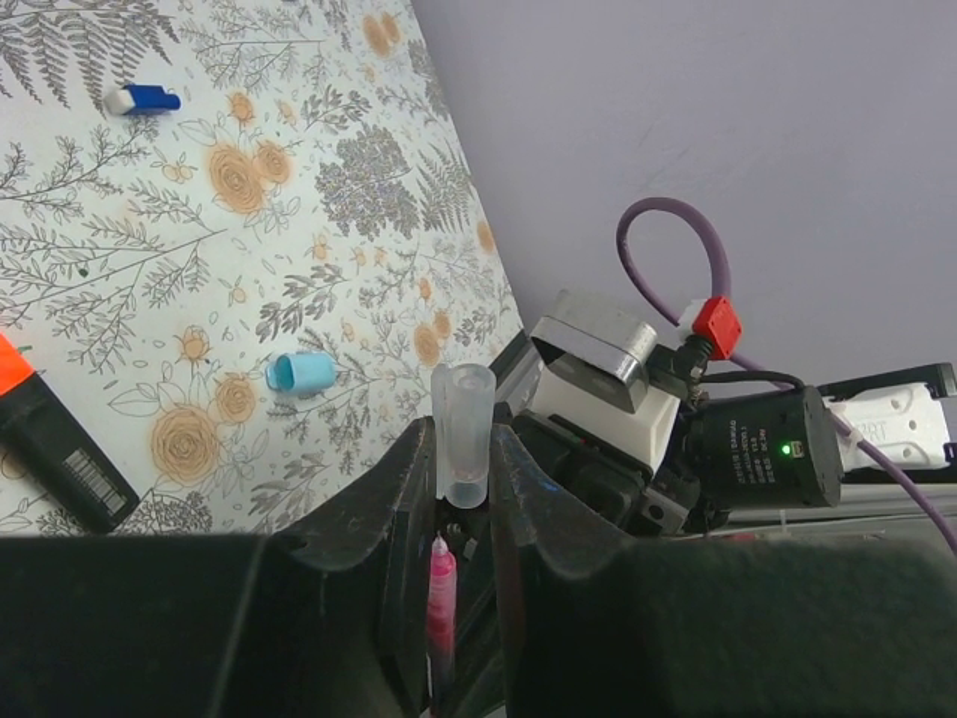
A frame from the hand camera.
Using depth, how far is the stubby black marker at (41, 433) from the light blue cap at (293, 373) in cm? 14.3 cm
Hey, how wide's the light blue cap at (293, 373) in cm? 2.5 cm
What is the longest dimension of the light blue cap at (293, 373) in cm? 4.4 cm
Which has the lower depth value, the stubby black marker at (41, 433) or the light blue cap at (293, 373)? The stubby black marker
